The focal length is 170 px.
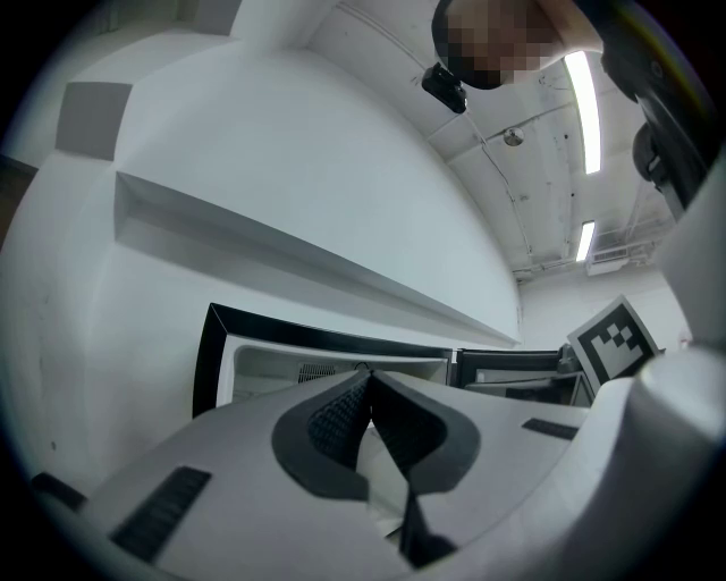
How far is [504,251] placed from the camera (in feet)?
8.585

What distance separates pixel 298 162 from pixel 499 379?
0.795 metres

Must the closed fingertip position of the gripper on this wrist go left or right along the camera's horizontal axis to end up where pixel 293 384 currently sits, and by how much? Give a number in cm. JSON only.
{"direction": "left", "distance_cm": 16.3}

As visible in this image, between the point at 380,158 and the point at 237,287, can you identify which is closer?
the point at 237,287

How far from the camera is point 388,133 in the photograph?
0.888 metres

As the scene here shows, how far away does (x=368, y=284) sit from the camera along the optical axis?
0.743m

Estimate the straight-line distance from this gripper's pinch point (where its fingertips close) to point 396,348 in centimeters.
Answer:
14.6

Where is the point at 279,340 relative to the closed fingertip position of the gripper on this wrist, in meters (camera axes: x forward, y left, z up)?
(0.042, 0.090, 0.002)

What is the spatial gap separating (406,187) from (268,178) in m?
0.722

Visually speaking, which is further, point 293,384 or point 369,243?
point 369,243

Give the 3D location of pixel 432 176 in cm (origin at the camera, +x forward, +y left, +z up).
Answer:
(114.4, -52.8, 87.5)

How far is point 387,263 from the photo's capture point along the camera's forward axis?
0.658 metres

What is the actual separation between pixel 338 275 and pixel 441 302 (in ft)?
1.870

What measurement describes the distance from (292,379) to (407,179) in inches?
42.72

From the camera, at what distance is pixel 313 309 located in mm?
600

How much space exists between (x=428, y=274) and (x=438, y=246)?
24.3cm

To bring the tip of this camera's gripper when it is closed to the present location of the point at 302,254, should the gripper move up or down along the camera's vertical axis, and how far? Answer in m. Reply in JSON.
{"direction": "up", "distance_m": 0.167}

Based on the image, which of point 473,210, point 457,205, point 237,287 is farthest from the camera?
point 473,210

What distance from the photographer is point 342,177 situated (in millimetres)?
589

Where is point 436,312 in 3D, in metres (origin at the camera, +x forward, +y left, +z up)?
(1.073, -0.469, -0.159)

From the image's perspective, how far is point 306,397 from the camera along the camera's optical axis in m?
0.072

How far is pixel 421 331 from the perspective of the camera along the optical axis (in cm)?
95.8

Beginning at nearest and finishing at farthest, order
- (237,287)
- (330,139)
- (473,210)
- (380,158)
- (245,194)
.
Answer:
(245,194)
(237,287)
(330,139)
(380,158)
(473,210)

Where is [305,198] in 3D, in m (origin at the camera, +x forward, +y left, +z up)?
(0.486, 0.186, 0.285)

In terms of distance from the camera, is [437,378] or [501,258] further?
[501,258]

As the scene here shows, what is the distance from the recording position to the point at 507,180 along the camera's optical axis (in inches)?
55.37

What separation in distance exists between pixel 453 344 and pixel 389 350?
3.891 ft
